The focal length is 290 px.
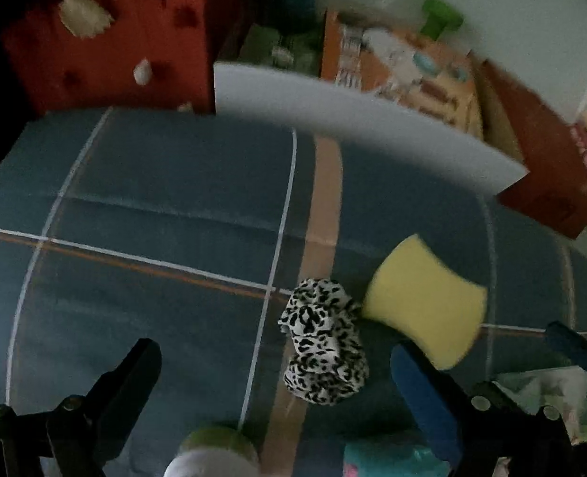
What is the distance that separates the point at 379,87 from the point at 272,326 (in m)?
0.291

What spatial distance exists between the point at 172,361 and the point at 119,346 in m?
0.042

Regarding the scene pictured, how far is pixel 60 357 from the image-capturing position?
0.513 ft

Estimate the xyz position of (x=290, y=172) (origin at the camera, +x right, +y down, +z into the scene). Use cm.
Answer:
(-0.2, -5.7, 25.2)

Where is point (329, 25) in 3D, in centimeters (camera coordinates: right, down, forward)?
(5.2, -28.1, 30.7)

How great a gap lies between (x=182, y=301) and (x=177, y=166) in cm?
11.6

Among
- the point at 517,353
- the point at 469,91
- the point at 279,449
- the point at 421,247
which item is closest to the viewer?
the point at 279,449

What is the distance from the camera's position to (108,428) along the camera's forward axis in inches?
2.21

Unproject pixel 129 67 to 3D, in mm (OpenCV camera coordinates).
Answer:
(-173, -192, 242)

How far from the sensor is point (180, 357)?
0.181m

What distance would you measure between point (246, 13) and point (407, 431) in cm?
48.4

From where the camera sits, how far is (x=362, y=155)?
278 mm

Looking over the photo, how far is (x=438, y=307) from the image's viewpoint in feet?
0.644

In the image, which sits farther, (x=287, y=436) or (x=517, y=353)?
(x=517, y=353)

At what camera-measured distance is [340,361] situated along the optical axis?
178 mm

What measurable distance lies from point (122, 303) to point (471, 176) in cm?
40.4

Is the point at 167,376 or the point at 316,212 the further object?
the point at 316,212

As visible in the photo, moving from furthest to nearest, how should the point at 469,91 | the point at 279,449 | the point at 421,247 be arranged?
the point at 469,91, the point at 421,247, the point at 279,449

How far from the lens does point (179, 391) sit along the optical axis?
17.3 centimetres

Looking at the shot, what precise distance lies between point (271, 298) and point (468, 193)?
258 mm

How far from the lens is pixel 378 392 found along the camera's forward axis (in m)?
0.202

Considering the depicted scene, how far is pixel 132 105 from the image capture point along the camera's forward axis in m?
0.286

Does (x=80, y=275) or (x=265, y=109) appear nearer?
(x=80, y=275)
